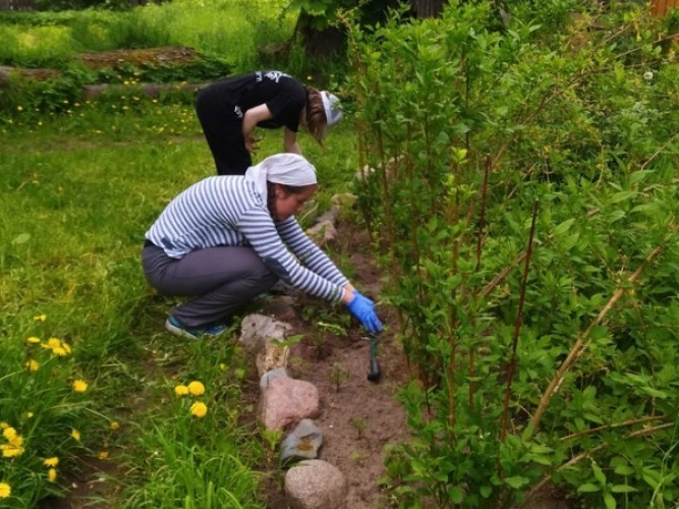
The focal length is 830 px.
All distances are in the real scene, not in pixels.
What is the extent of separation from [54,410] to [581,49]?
245 cm

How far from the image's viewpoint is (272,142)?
22.5 feet

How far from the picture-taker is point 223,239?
364 cm

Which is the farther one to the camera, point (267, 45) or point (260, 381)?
point (267, 45)

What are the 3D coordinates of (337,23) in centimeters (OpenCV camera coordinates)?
(-1, -106, 384)

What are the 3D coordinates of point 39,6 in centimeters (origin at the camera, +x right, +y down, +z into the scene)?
(-600, -496, 1650)

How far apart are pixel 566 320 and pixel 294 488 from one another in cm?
92

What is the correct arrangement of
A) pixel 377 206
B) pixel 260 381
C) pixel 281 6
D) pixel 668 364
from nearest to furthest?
pixel 668 364 → pixel 260 381 → pixel 377 206 → pixel 281 6

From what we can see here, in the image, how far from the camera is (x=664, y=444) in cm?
212

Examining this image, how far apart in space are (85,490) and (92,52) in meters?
7.30

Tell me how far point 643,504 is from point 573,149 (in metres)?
2.11

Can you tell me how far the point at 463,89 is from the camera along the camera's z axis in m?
2.71

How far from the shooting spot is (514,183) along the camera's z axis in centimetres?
344

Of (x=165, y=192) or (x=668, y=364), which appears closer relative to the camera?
(x=668, y=364)

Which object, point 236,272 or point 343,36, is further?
point 343,36

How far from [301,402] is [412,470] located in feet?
2.41

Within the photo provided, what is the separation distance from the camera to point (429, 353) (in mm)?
2583

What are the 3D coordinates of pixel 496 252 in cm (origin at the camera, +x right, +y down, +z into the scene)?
(45, 0, 242)

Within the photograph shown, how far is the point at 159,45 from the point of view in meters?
9.66

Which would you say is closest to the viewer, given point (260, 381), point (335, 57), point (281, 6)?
point (260, 381)

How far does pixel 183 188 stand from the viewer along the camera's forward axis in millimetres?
5396

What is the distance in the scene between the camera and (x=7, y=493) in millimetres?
2155

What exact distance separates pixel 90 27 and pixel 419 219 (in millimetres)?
9084
